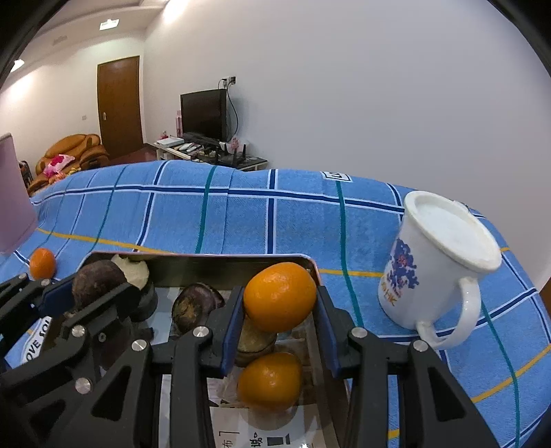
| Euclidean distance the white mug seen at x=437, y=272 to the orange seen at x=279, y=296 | 10.6 cm |
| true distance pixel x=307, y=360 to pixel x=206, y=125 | 190.3 cm |
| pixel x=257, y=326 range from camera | 10.3 cm |
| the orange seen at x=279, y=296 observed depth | 9.8 cm |
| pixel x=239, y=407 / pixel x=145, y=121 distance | 462.3 cm |
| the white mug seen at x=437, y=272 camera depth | 11.0 cm |
